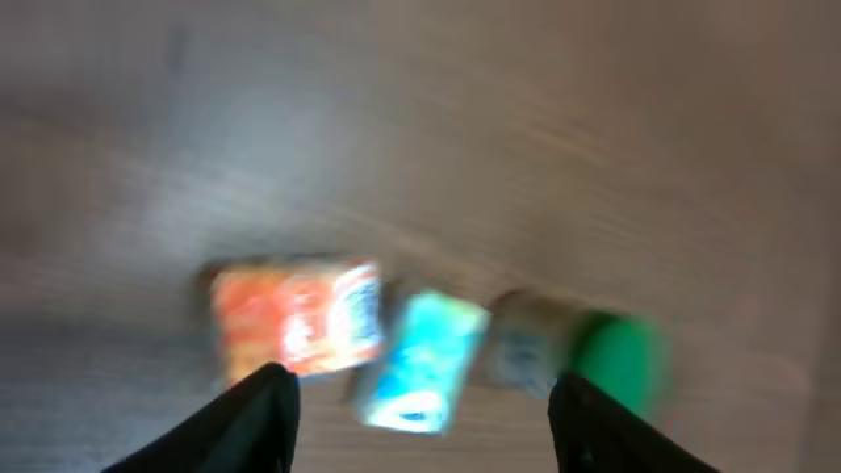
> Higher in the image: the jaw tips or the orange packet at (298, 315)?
the orange packet at (298, 315)
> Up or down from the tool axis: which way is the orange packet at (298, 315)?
down
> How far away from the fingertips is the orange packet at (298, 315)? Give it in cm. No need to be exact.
10
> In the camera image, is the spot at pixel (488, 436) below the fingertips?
yes
